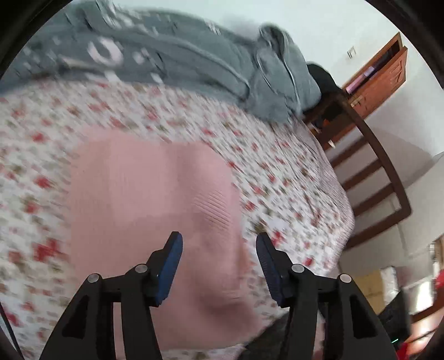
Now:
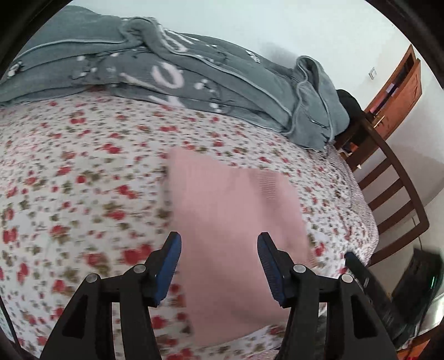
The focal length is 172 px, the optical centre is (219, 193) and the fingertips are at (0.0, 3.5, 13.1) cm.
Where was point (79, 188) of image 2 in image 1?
[5, 182]
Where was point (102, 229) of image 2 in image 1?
[20, 225]
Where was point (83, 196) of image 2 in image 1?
[6, 190]
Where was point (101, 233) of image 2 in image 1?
[19, 229]
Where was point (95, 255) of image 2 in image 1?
[14, 252]
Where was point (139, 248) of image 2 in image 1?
[48, 243]
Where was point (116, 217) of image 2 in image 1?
[30, 210]
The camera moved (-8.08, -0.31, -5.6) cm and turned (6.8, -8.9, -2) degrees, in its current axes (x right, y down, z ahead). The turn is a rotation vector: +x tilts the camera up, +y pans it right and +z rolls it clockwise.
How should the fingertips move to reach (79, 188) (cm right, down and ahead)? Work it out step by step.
Same point in image 1: (5, 182)
Lens distortion: too large to triangulate
Depth ≈ 19.5 cm
Right of the camera ≈ -21.2 cm
Down from the camera ≈ -0.7 cm
From the fingertips = (right, down, depth) − fingertips = (-21.2, -0.7, 19.5) − (0.0, 3.5, 13.1) = (-21.2, -4.2, 6.4) cm
Between the fingers? no
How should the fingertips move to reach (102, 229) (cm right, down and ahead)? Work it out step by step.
Same point in image 1: (20, 225)
Lens distortion: too large to triangulate
Depth ≈ 18.0 cm
Right of the camera ≈ -15.1 cm
Down from the camera ≈ 4.8 cm
From the fingertips = (right, down, depth) − fingertips = (-15.1, 4.8, 18.0) − (0.0, 3.5, 13.1) = (-15.1, 1.3, 4.9) cm
Between the fingers? no
